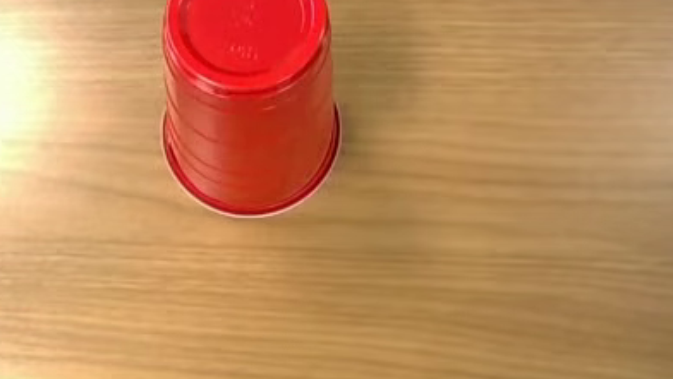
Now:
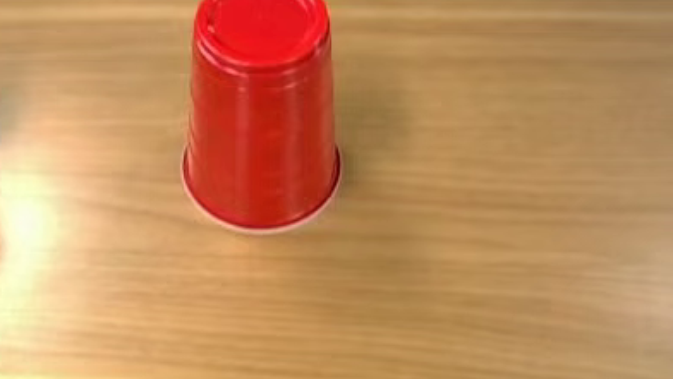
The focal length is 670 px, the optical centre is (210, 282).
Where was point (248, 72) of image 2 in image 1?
[228, 94]
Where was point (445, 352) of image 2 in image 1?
[441, 355]
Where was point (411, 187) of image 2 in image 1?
[417, 159]
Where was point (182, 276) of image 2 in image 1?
[166, 269]
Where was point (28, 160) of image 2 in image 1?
out of view
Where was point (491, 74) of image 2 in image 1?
[522, 7]
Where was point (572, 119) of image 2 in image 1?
[609, 68]
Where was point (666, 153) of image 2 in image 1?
out of view
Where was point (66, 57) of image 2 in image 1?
out of view
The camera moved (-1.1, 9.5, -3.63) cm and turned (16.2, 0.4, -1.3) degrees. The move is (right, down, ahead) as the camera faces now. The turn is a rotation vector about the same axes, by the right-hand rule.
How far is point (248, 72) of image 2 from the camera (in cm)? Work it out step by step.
In image 1: (228, 94)
Lens distortion: small
Without the rotation = (228, 94) rotated by (-16.2, -0.4, 1.3) degrees = (225, 289)
Parallax in y = 289 - 72 = 217 px
Pixels from centre = 289 - 282 = 7 px
Depth = (focal length * move down - pixels from centre * move ahead) / parallax = (670 * 9.5 - 7 * (-3.63)) / 217 = (6365 - (-25.41)) / 217 = 6390.41 / 217 = 29.4 cm
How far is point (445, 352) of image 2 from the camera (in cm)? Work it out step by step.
In image 1: (441, 355)
Lens distortion: small
Without the rotation = (441, 355) rotated by (-16.2, -0.4, 1.3) degrees = (449, 564)
Parallax in y = 564 - 352 = 212 px
Pixels from centre = 564 - 282 = 282 px
Depth = (focal length * move down - pixels from centre * move ahead) / parallax = (670 * 9.5 - 282 * (-3.63)) / 212 = (6365 - (-1023.66)) / 212 = 7388.66 / 212 = 34.9 cm
